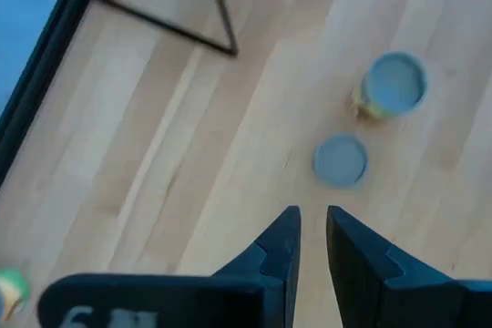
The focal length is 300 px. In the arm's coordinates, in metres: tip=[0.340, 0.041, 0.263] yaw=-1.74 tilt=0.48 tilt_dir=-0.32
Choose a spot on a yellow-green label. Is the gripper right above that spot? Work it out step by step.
Yellow-green label: pixel (373, 110)
Where the gripper would land: (276, 209)
Gap right in the picture ≈ 0.105 m
Gap up in the picture ≈ 0.110 m
Picture right, in the arm's axes = (cos(yaw), sin(yaw)) = (cos(-1.74), sin(-1.74)) = (-0.168, -0.986)
Picture up, in the arm's axes = (-sin(yaw), cos(yaw)) = (0.986, -0.168)
Move = gap right × picture right + gap up × picture up = 0.105 × (-0.168, -0.986) + 0.110 × (0.986, -0.168) = (0.091, -0.122) m
Target = tip + move = (0.340, 0.041) + (0.091, -0.122) = (0.431, -0.081) m
Length of the move = √(0.091² + (-0.122)²) = 0.152 m
Lined up (within 0.02 m)? 0.152 ≥ 0.02, so no
